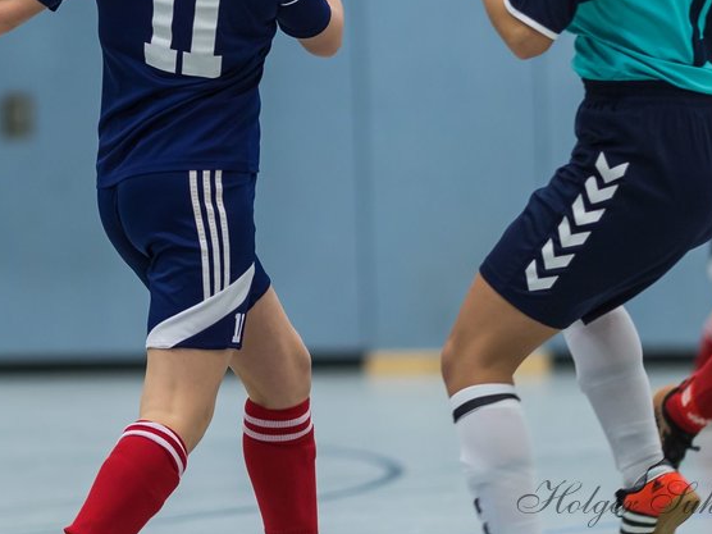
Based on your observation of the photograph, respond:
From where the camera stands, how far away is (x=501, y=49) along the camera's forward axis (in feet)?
88.6

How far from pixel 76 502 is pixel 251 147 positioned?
5.78 metres

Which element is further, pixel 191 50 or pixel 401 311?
pixel 401 311

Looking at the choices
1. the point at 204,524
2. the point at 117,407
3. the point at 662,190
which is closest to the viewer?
the point at 662,190

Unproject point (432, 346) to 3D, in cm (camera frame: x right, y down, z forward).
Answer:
(44, 46, 2733)

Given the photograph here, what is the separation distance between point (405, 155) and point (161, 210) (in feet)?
62.6

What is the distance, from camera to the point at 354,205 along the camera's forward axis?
91.3ft

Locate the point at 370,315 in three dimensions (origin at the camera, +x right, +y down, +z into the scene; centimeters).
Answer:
(9, 29, 2774)

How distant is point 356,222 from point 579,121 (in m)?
19.5

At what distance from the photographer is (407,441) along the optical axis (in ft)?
59.0

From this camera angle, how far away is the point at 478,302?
8.28 meters

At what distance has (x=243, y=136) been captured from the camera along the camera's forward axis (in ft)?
28.4

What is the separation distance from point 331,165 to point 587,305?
64.3 feet

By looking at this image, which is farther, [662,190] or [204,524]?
[204,524]

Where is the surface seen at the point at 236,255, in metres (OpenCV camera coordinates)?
(-0.22, -0.02, 8.47)

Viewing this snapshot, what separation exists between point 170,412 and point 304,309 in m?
19.5

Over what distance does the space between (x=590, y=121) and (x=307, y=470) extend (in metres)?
1.22

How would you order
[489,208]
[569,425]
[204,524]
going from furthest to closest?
[489,208] > [569,425] > [204,524]

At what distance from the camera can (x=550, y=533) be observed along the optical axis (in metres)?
11.9

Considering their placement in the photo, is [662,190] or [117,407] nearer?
[662,190]

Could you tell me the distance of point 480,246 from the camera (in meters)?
27.2

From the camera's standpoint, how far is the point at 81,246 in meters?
28.9

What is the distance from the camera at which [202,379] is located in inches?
334
